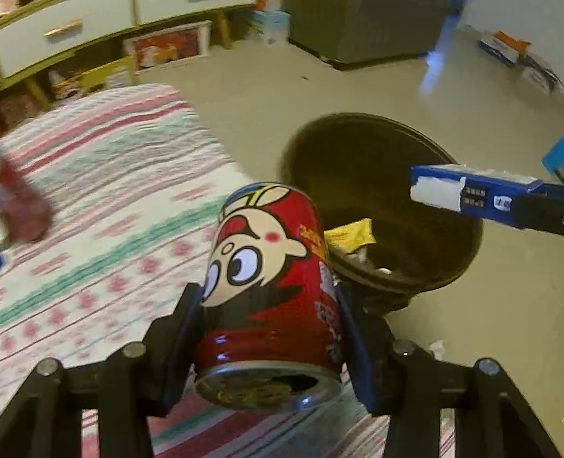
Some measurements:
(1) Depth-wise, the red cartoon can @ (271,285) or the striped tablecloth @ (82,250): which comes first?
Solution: red cartoon can
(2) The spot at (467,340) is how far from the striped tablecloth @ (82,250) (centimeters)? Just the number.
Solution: 65.6
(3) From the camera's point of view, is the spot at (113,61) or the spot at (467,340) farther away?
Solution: spot at (113,61)
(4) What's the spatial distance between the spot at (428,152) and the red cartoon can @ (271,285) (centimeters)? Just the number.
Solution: 38.8
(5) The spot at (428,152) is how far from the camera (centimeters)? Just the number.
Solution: 39.0
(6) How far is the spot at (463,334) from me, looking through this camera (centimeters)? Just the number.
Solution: 51.9
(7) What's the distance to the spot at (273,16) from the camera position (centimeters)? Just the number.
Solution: 102.6
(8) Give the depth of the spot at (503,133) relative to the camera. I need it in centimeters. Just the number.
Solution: 101.9
